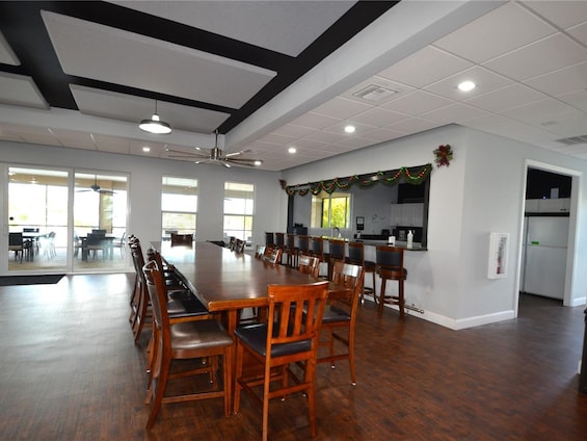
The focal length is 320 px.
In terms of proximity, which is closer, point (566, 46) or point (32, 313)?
point (566, 46)

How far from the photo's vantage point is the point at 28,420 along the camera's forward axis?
2.14 metres

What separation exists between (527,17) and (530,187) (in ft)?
20.0

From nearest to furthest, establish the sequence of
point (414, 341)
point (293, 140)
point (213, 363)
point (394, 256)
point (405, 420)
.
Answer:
point (405, 420), point (213, 363), point (414, 341), point (394, 256), point (293, 140)

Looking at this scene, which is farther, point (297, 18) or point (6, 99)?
point (6, 99)

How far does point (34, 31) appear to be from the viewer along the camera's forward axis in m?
3.04

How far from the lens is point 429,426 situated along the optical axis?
6.97ft

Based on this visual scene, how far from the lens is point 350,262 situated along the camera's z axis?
515 centimetres

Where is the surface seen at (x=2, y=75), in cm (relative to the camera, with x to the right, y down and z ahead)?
(-343, -172, 395)

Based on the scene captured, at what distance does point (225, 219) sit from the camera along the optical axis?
8566mm

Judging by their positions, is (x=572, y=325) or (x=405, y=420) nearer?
(x=405, y=420)

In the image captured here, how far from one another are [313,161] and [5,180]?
247 inches

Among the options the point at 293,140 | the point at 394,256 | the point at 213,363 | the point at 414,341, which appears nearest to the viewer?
the point at 213,363

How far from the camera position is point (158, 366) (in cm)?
216

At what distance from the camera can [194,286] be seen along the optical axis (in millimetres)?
2337

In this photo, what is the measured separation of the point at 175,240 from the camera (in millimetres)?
6023

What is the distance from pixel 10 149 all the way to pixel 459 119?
8137mm

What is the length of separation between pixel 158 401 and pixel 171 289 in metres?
1.74

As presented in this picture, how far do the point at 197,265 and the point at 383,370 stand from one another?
81.0 inches

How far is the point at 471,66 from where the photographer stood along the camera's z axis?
2.57m

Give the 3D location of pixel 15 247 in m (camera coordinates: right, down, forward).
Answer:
(-5.62, 0.54, 6.74)

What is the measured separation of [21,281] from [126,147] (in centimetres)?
313

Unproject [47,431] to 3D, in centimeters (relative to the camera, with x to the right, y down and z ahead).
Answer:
(-151, 129, 204)
